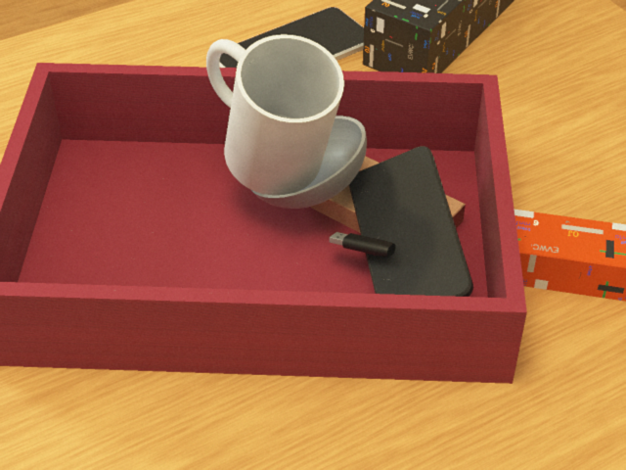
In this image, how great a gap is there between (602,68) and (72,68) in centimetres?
48.6

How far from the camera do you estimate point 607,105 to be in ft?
3.360

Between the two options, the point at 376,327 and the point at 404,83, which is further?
the point at 404,83

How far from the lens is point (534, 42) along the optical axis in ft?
3.587

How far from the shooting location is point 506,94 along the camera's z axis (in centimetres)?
103.5

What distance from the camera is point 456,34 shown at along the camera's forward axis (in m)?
1.048

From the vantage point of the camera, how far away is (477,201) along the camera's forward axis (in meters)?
0.928

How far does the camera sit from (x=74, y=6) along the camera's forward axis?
2838 millimetres

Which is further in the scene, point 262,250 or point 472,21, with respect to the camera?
point 472,21

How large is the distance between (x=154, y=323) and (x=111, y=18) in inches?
17.93

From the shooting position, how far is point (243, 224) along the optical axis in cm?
90.8

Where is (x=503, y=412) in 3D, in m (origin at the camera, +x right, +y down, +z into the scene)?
(0.131, 0.122, 0.780)

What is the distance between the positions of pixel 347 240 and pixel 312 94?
116 millimetres

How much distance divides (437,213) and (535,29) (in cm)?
34.0

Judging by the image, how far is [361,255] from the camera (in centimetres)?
88.4

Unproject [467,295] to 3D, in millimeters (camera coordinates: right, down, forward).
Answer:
(109, 43, 807)

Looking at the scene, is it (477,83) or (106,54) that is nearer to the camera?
(477,83)
